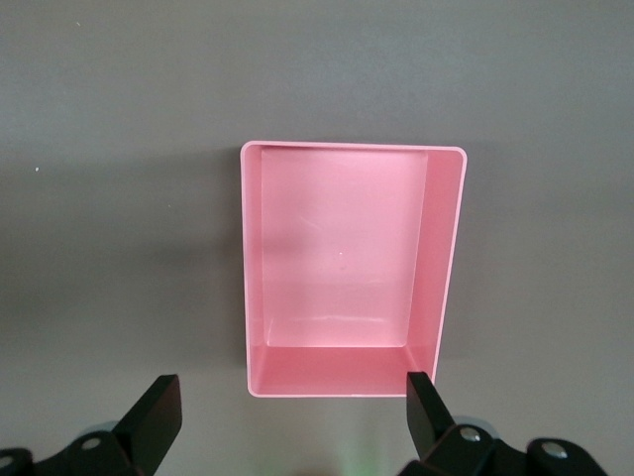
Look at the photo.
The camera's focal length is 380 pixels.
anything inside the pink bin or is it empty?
it's empty
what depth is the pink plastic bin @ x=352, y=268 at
Approximately 0.547 m.
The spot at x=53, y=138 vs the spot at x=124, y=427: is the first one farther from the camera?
Yes.
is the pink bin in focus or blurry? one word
focused
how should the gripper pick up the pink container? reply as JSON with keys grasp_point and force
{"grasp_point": "one side wall at the rim", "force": "gentle"}
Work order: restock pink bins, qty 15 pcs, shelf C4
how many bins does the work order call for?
15 pcs
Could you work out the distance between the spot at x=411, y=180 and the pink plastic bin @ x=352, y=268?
Approximately 0.146 m.
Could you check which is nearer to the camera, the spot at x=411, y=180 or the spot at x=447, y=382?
The spot at x=411, y=180.
